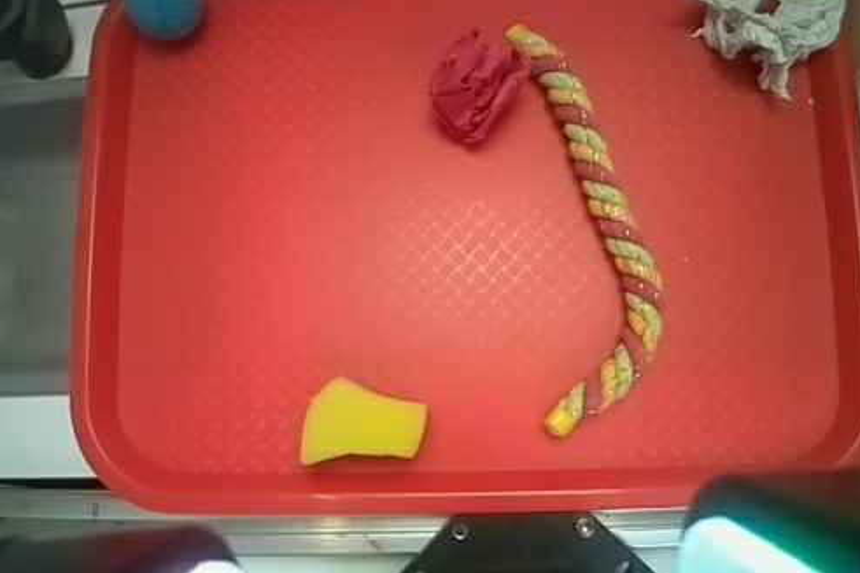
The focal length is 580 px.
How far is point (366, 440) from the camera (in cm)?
28.1
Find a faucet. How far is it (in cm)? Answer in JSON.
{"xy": [4, 27], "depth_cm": 27.8}
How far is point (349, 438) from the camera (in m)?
0.28
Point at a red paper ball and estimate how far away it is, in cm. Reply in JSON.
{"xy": [472, 83], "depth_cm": 28.5}
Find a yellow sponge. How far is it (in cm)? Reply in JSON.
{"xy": [363, 423], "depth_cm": 28.3}
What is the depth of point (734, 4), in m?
0.29
